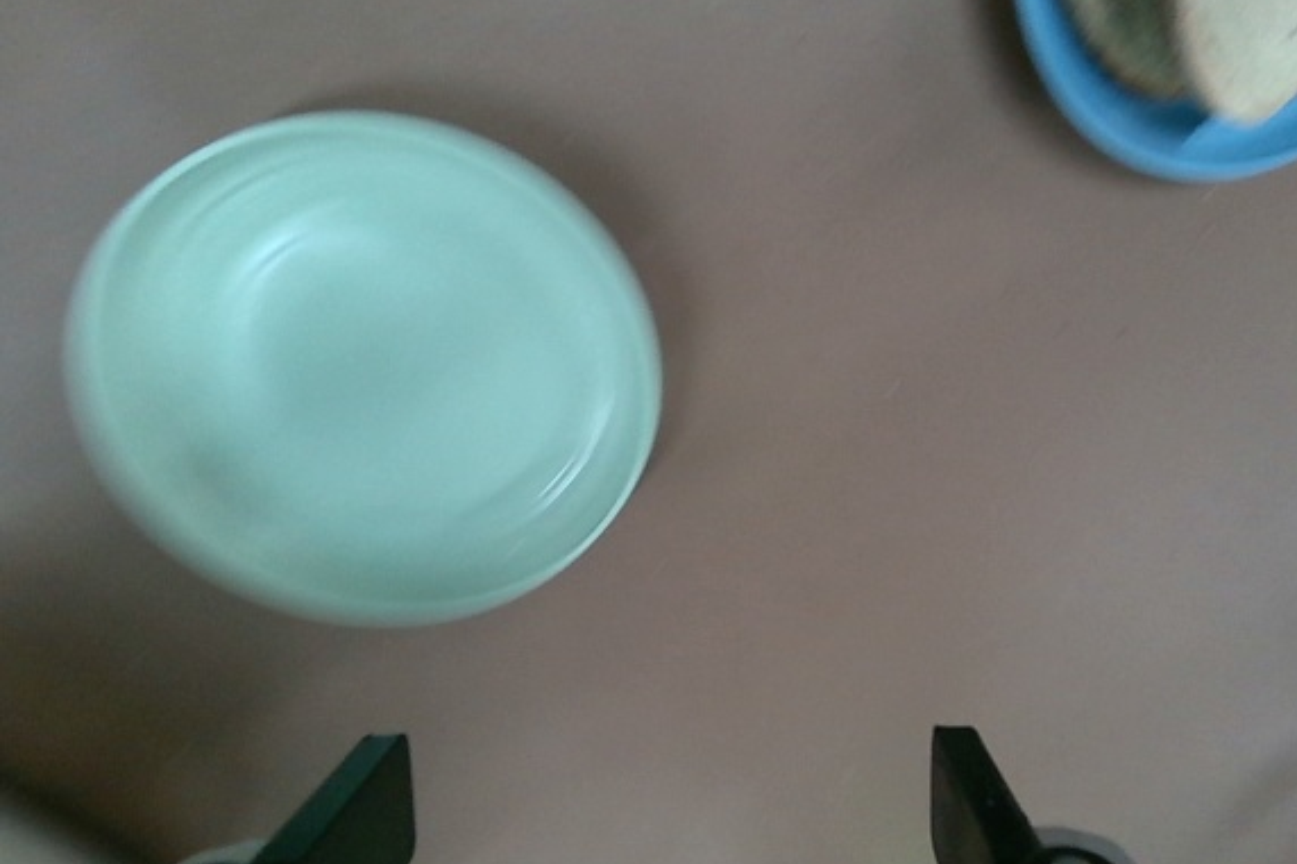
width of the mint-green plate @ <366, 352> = 22 centimetres
